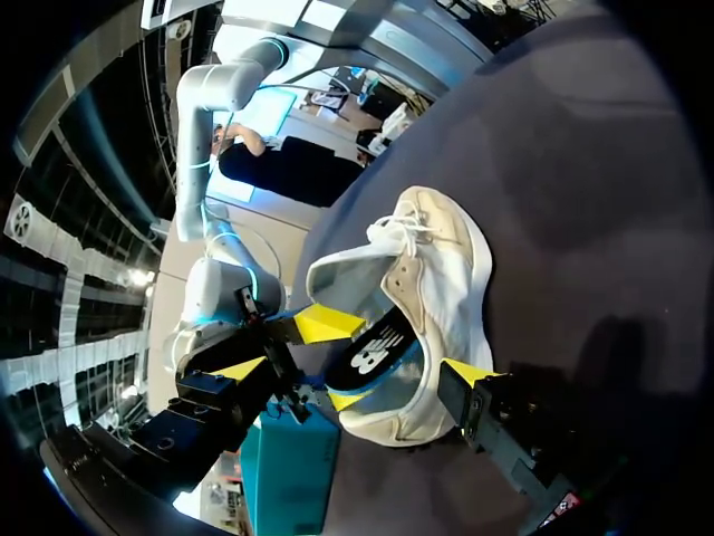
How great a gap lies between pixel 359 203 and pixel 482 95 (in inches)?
15.76

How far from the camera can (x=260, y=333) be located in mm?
184

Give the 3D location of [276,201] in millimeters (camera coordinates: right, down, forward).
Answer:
(-771, -704, 2144)

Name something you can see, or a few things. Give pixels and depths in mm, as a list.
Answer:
- sneaker (445, 269): 183 mm

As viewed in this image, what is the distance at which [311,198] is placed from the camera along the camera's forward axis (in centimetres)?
131.9

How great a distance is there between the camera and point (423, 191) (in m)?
0.25

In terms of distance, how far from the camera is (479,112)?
0.26 metres

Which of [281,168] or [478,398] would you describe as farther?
[281,168]

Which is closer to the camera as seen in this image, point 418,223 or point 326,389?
point 326,389

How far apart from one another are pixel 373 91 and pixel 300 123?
871 mm

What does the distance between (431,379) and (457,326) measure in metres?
0.04

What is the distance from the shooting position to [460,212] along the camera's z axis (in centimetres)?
21.8

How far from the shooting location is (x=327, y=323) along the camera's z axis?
0.14 m

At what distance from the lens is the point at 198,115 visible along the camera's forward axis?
363mm

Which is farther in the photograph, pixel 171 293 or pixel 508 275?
pixel 171 293

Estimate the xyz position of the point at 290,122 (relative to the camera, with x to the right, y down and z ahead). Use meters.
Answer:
(-0.689, -1.617, 2.083)

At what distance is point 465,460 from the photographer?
0.15 metres

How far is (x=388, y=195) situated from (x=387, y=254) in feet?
1.02
